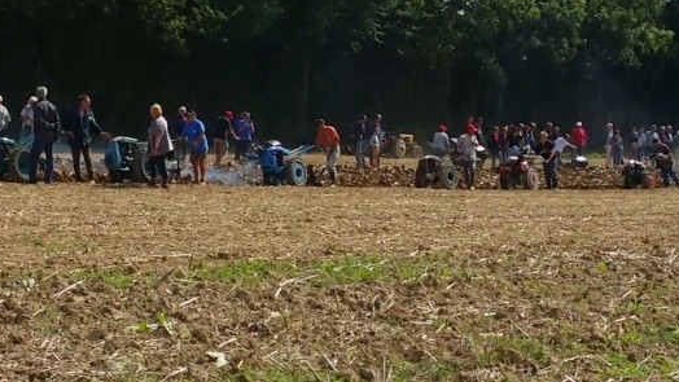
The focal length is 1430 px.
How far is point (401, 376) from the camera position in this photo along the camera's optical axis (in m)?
10.7

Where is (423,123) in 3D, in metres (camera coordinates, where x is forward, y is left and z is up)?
(57.48, -3.36, 2.71)

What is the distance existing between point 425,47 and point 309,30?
5561mm

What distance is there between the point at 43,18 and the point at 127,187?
23.0 metres

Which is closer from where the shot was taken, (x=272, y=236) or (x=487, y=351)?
(x=487, y=351)

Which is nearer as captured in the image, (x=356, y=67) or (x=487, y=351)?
(x=487, y=351)

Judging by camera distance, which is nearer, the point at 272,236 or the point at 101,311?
the point at 101,311

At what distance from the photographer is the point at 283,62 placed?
54.3 meters

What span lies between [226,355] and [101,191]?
52.1 feet

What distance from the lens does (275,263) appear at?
580 inches

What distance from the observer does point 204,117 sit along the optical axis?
52446mm

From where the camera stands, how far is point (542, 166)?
38.7m

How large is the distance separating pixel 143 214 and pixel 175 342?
1006cm

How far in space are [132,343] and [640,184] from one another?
28.1 metres

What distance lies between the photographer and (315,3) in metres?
51.7

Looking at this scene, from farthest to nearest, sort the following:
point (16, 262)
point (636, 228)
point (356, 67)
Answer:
point (356, 67) → point (636, 228) → point (16, 262)

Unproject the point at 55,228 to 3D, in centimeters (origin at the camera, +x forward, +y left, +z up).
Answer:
(1819, 357, -47)

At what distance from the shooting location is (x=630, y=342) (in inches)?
476

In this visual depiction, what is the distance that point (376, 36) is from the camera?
54758mm

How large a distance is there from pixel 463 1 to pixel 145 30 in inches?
534

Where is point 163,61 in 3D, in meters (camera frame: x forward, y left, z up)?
(51.86, 6.34, 4.68)

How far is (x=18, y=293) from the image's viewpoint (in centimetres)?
1227

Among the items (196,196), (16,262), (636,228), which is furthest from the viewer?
(196,196)
